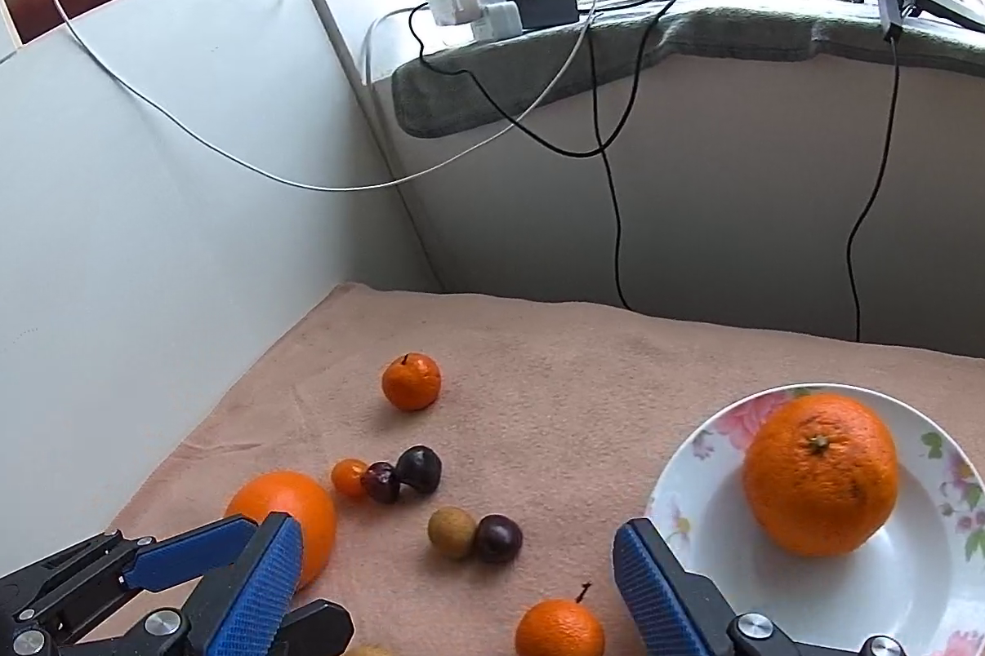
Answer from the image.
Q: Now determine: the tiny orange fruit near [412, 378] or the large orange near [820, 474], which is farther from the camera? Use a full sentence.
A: Checking the tiny orange fruit near [412, 378] against the large orange near [820, 474], the farther from the camera turns out to be the tiny orange fruit.
